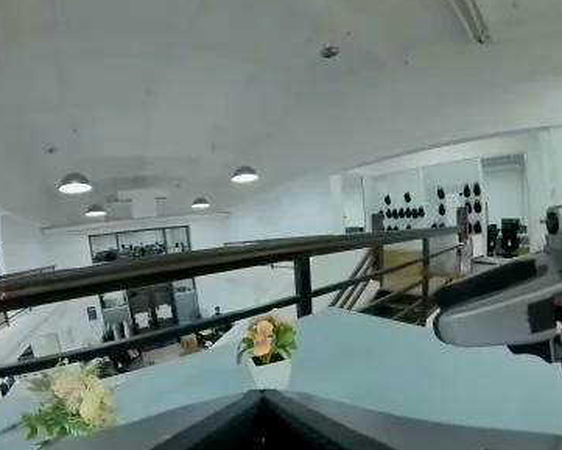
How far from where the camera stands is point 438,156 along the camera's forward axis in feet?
13.01

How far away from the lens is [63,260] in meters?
4.57

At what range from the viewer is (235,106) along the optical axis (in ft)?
12.83

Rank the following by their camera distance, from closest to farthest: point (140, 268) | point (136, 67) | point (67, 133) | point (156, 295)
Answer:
point (140, 268) < point (136, 67) < point (67, 133) < point (156, 295)

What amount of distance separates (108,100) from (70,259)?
442.9cm

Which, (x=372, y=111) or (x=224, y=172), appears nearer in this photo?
(x=372, y=111)

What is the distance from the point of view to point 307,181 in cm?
505.1

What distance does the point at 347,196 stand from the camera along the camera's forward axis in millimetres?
5330

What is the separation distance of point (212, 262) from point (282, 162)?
15.212 feet

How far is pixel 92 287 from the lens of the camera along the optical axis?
1.526 ft

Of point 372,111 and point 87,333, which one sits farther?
point 87,333

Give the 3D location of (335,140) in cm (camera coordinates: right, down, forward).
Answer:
(94.0, -146.1, 405.0)

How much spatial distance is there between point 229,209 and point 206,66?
15.428 feet

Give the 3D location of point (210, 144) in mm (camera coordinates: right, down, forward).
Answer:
(-1483, -1799, 4975)

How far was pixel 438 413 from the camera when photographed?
0.838 ft

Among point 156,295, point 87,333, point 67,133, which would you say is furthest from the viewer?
point 156,295

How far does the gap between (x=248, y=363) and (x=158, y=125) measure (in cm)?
456.9

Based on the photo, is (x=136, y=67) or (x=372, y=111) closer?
(x=136, y=67)

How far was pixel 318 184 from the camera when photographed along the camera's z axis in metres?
4.85

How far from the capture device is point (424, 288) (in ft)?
5.68

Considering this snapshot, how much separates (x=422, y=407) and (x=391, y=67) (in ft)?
13.52

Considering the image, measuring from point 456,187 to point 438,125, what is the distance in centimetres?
193.9

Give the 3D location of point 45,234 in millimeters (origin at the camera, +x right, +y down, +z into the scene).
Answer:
(-6020, -51, 4429)
